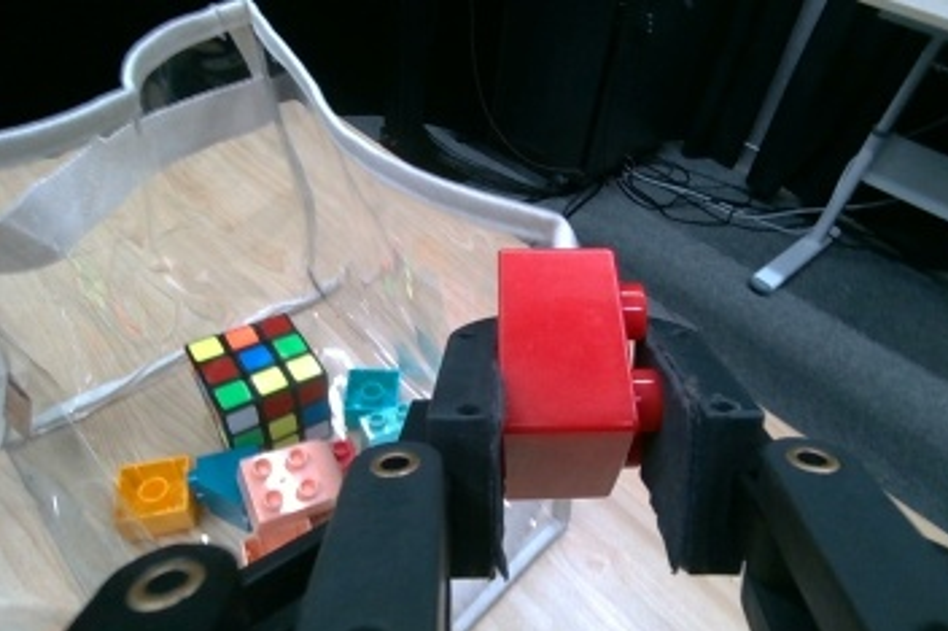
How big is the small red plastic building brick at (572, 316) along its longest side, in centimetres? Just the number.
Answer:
4.2
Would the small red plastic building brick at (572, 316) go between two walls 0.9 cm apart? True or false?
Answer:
false
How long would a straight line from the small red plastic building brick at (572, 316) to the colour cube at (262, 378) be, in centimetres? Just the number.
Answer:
25.3
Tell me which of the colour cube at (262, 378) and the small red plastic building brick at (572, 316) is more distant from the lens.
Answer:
colour cube
